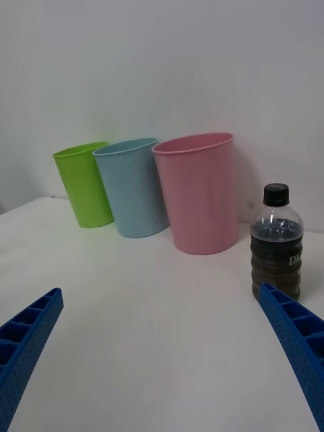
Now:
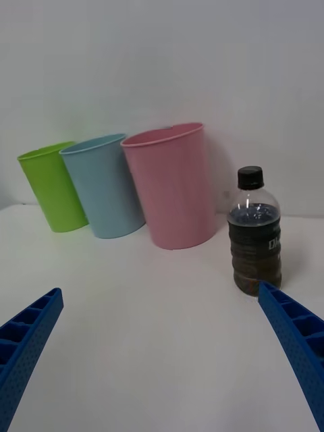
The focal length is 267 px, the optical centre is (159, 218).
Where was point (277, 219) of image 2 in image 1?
[300, 236]
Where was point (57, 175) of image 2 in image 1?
[89, 174]
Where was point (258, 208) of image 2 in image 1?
[281, 224]
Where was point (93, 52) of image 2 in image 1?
[132, 59]
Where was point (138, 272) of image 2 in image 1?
[158, 273]
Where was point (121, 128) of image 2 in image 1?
[153, 133]
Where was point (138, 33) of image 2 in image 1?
[177, 44]
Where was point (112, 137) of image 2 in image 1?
[143, 141]
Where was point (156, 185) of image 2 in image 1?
[183, 192]
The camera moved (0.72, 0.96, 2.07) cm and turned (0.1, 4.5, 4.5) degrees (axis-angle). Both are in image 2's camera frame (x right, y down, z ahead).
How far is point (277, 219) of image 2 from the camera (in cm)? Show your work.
In image 1: (300, 236)
Lens distortion: small
Without the rotation = (300, 236) rotated by (-0.1, -4.5, -4.5) degrees = (275, 226)
Disparity in y = 226 - 219 = 7 px, too small to triangulate
Depth ~ 33.5 cm
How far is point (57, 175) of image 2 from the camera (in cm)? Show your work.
In image 1: (89, 174)
Lens distortion: small
Without the rotation = (89, 174) rotated by (-0.1, -4.5, -4.5) degrees = (63, 180)
Disparity in x = 63 - 57 = 6 px, too small to triangulate
Depth ~ 67.8 cm
